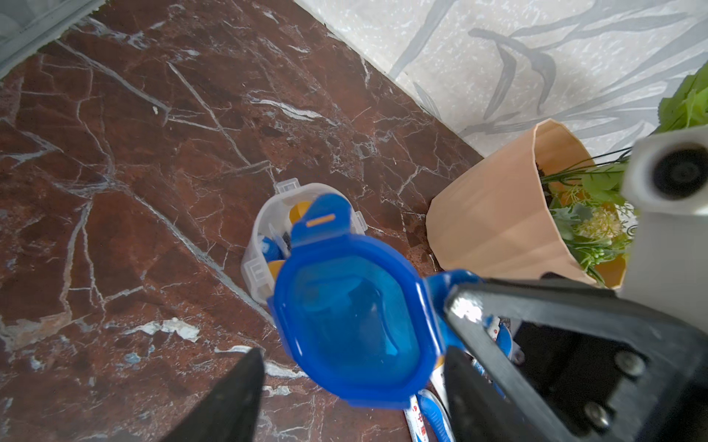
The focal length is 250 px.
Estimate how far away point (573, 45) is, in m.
0.396
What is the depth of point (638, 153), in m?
0.118
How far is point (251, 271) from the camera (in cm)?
15.0
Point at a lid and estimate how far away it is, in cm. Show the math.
Pixel: (350, 302)
Edge pixels: (299, 365), (405, 258)
Size in the image = sqrt((405 - 299)**2 + (365 - 258)**2) = 151 px
True size ~ 6.4 cm
Depth = focal length * true size / size in the image = 250 * 6.4 / 151 = 10.6 cm
